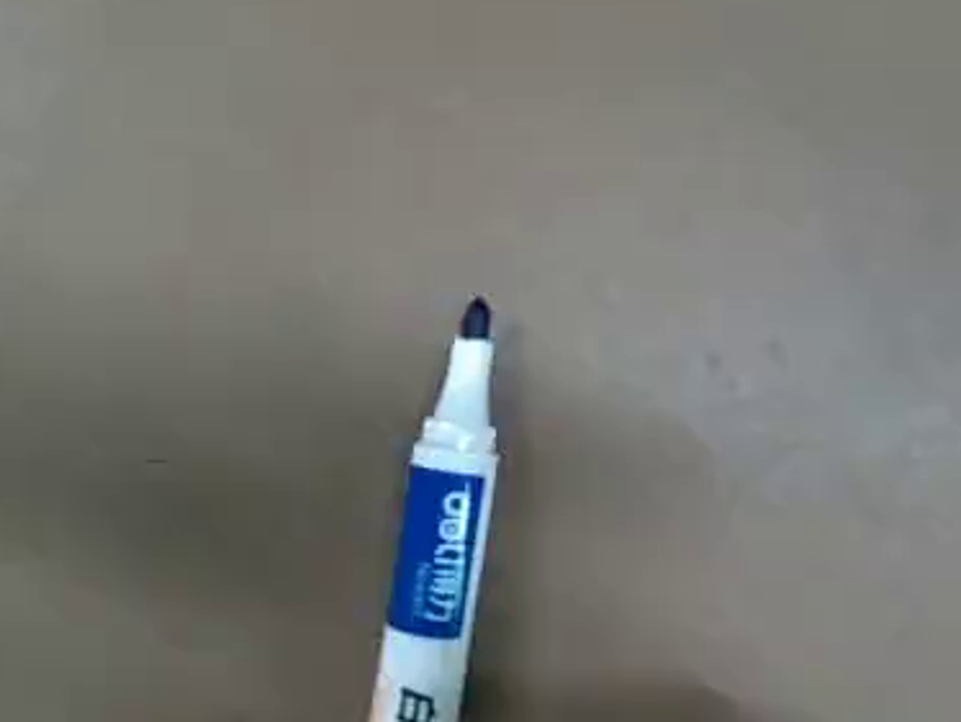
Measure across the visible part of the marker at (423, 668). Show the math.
True size ~ 1.5 cm
Opposite edges: (379, 661), (465, 675)
Size in the image = sqrt((465 - 379)**2 + (675 - 661)**2) = 87 px
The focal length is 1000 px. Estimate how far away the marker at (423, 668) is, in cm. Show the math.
Depth = focal length * true size / size in the image = 1000 * 1.5 / 87 = 17.2 cm
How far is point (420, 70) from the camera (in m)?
0.18
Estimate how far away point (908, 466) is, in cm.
17.9
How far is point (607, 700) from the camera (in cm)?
17.9
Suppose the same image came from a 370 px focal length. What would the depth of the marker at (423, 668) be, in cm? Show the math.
Depth = focal length * true size / size in the image = 370 * 1.5 / 87 = 6.4 cm
